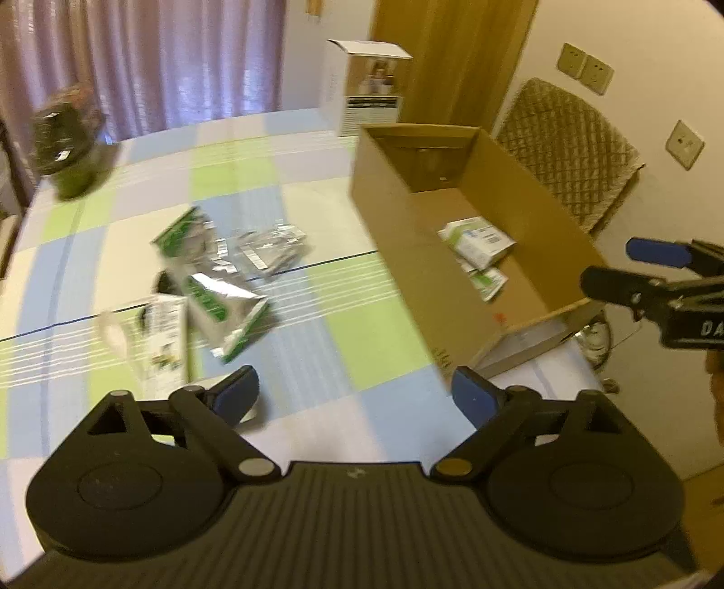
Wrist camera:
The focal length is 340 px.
The distance between the camera and the surface at (221, 25) comes out to 39.1 inches.
The depth at the surface at (280, 26) is 43.2 inches.
The z-distance from the camera to the surface at (337, 221) is 18.8 inches.
As the crow flies, the surface at (221, 25) to the surface at (612, 108) is 55.9 inches.
